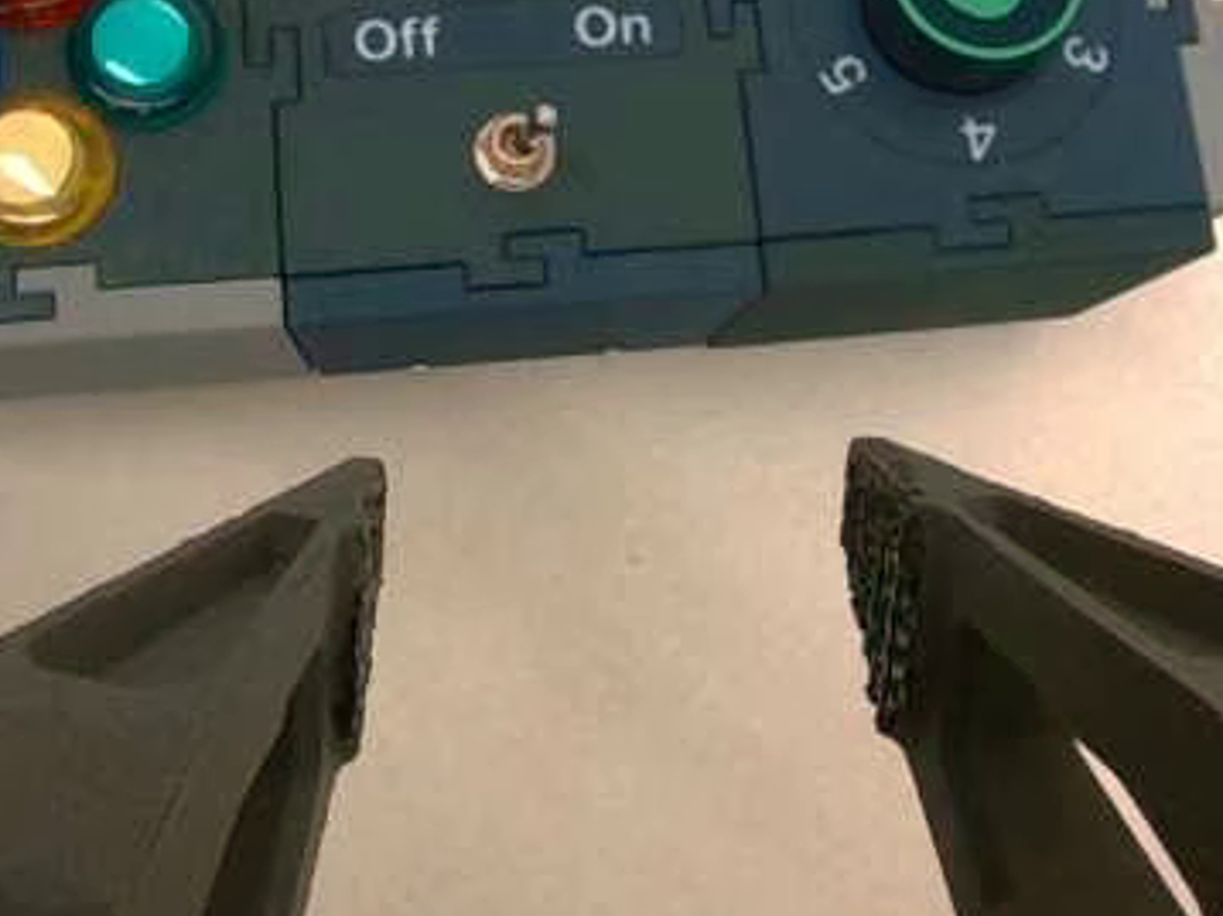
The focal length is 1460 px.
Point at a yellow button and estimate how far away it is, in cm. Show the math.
Position in the image: (35, 158)
Edge pixels: (35, 93), (35, 244)
Size in the image = 244 − 93 = 151 px
True size ≈ 3.0 cm
Distance = focal length × true size ÷ size in the image = 1460 × 3.0 ÷ 151 = 29.0 cm
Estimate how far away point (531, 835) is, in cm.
35.4
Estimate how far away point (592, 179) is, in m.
0.302
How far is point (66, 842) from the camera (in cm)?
7.1
